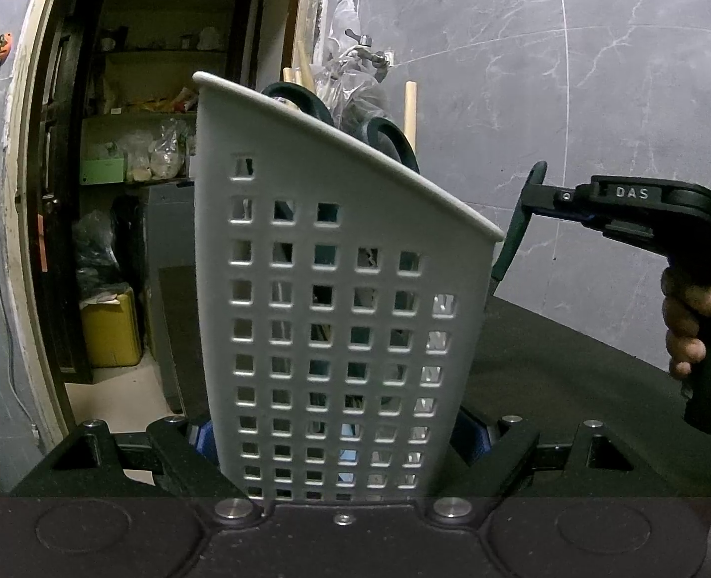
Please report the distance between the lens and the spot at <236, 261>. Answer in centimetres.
Somewhere near 8.1 centimetres.
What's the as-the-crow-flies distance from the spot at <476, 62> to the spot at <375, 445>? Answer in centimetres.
About 68.7 centimetres, straight-line.
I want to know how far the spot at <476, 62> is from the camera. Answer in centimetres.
I'd estimate 56.1 centimetres.
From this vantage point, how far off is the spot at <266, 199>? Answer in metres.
0.076 metres or so.
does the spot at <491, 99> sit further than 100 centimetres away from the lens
No
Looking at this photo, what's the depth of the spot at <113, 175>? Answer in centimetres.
The depth is 158.5 centimetres.
